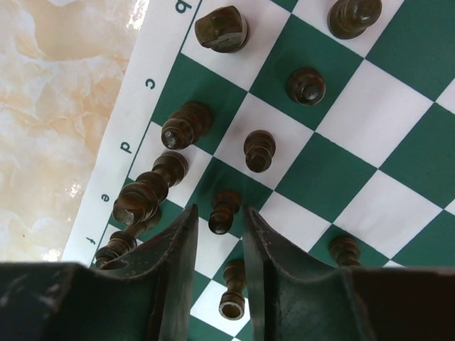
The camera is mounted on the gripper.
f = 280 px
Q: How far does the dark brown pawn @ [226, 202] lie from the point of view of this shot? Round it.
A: 14cm.
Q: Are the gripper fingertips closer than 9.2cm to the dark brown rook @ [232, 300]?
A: yes
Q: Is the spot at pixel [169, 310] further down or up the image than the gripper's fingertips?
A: Down.
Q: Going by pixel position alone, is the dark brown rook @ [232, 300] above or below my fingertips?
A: Below.
